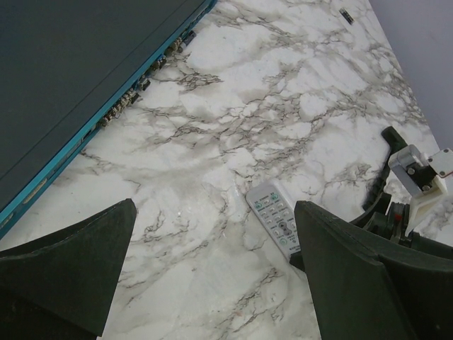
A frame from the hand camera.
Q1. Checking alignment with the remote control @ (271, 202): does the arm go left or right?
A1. Right, that's it.

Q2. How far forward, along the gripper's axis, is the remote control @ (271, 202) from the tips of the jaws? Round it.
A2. About 10 cm.

